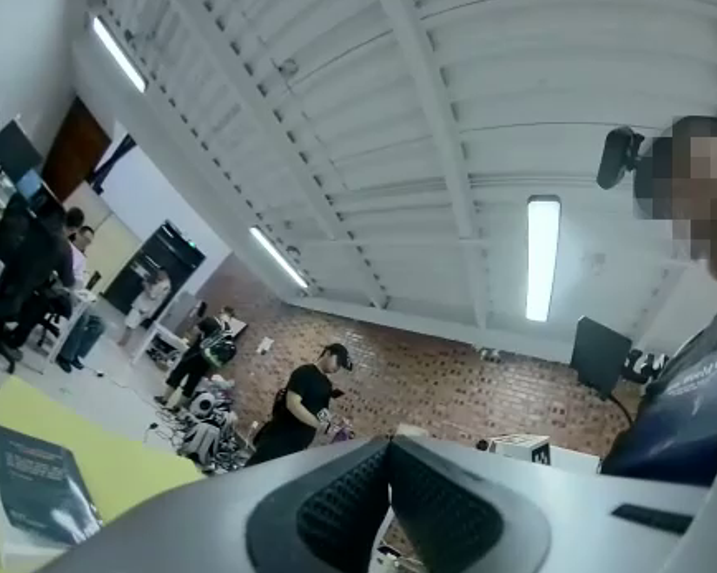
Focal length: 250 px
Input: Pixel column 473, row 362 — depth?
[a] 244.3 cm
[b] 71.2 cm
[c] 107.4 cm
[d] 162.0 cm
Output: [a]
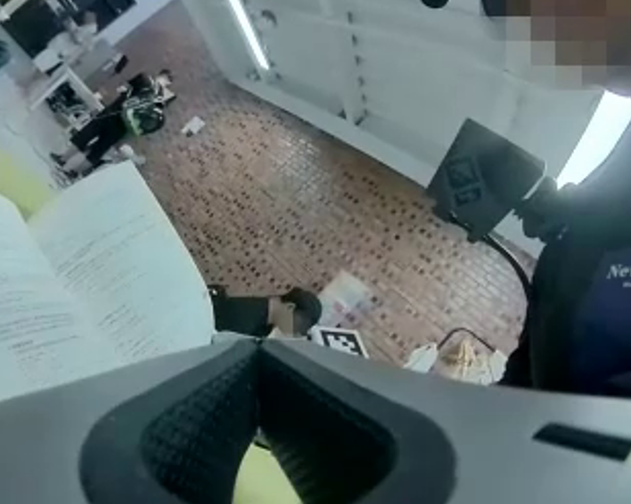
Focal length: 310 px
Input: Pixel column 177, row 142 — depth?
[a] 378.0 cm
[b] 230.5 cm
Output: [a]
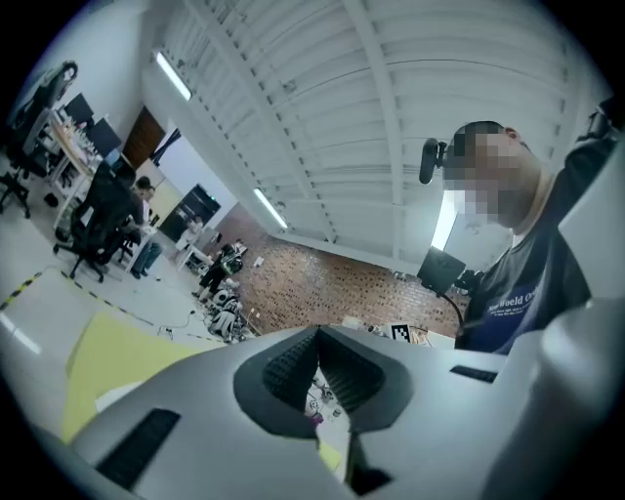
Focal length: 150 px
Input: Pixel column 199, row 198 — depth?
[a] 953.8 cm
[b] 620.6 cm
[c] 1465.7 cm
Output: [b]
